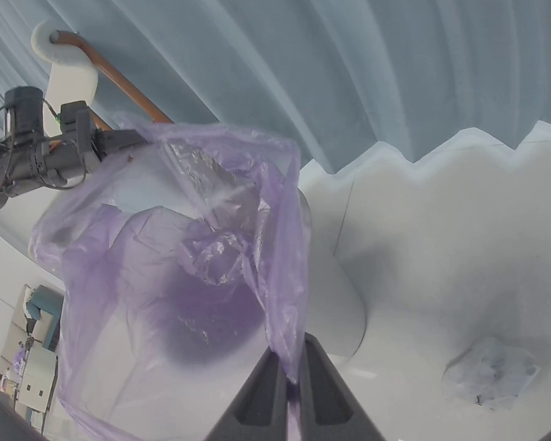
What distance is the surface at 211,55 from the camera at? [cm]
Around 40.7 centimetres.

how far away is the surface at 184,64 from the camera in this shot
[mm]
Maybe 401 millimetres.

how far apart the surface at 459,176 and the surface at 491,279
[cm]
The distance is about 20.7 centimetres.

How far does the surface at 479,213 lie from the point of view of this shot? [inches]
Roughly 10.4 inches.

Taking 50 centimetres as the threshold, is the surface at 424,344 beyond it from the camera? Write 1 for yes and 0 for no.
0

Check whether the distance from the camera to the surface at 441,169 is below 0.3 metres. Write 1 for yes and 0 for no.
0

